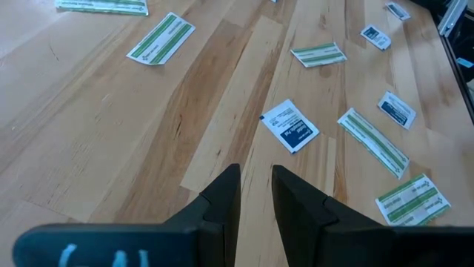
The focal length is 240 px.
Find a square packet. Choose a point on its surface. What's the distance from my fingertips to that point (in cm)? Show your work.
Where the fingertips would meet: at (260, 177), depth ≈ 11.0 cm
Square packet: at (289, 125), depth ≈ 25.1 cm
Forward = object depth − fingertip depth = 25.1 − 11.0 = 14.1 cm
Right of the fingertips ≈ 4.3 cm
Down from the fingertips ≈ -2.9 cm
Distance = √(forward² + right² + down²) = √(14.1² + 4.3² + (-2.9)²) = 15.0 cm
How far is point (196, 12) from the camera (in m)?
0.305
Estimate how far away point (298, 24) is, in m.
0.364
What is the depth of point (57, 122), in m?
0.184
